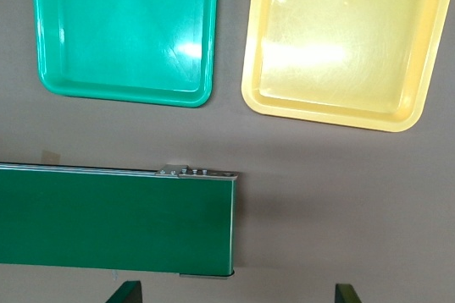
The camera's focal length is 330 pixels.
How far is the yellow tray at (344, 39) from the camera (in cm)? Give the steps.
Real span ≈ 26.9 cm
Opposite edges: (248, 30), (436, 51)
Span in pixels = √((436 − 248)² + (51 − 30)²) = 189 px
Depth = focal length × real span / span in pixels = 330 × 26.9 / 189 = 47.0 cm
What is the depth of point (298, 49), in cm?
48.2
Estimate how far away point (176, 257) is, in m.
0.488
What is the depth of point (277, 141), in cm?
51.3
